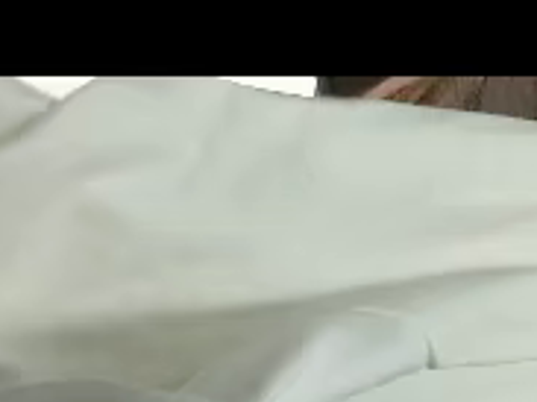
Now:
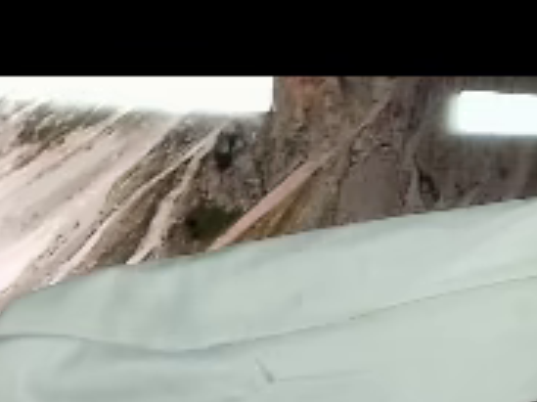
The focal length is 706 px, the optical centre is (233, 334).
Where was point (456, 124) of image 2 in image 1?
out of view
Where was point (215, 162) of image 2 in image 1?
out of view
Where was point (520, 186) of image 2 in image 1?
out of view
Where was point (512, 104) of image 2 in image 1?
out of view
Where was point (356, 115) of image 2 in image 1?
out of view
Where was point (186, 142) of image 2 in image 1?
out of view
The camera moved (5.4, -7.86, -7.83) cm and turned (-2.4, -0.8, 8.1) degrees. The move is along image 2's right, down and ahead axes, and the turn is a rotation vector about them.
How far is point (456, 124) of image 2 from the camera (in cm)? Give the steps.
Match in image 1: out of view, so can't triangulate
Estimated depth ≈ 45.9 cm
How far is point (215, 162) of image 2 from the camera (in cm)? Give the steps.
Match in image 1: out of view, so can't triangulate
Estimated depth ≈ 38.3 cm
